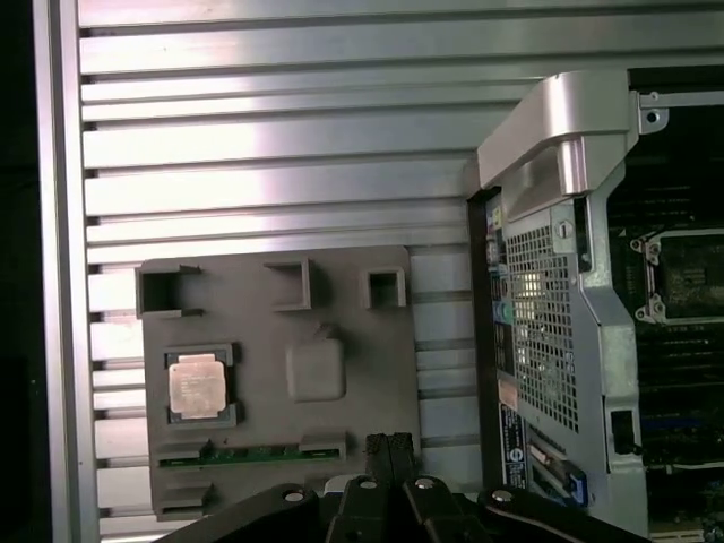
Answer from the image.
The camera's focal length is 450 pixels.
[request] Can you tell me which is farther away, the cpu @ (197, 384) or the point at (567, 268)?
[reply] the cpu @ (197, 384)
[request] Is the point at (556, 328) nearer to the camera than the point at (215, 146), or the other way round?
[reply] the point at (556, 328)
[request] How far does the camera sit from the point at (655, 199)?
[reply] 357 millimetres
